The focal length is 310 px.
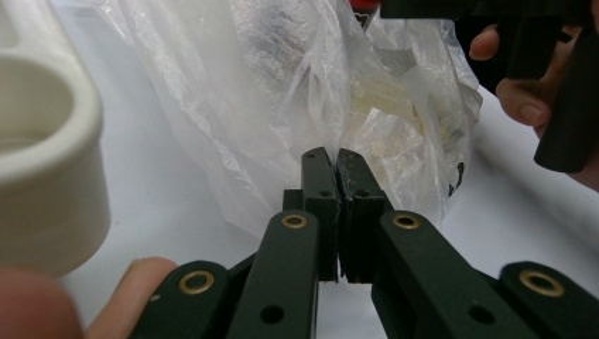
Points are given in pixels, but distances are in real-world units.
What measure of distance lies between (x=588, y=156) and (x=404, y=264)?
0.589 feet

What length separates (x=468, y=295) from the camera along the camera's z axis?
50mm

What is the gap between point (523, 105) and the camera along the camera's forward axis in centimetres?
17.6

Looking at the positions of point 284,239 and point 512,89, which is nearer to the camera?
point 284,239

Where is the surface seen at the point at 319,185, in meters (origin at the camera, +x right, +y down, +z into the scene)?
(0.006, 0.004, 0.085)

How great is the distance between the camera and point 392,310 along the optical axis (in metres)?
0.068

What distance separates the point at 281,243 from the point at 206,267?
0.016 metres

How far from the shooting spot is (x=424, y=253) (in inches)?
2.37

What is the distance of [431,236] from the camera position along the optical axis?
66 millimetres

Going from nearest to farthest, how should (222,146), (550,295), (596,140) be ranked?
(550,295), (222,146), (596,140)

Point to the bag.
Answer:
[283,92]

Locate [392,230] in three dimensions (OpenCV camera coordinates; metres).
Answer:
(0.020, 0.013, 0.067)

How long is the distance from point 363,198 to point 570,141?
0.158 meters

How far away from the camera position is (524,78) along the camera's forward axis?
159 mm

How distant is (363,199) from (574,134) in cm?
15.9

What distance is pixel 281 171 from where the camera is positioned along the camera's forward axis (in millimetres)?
123

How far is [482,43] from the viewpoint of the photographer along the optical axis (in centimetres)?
18.3

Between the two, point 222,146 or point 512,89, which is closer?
point 222,146
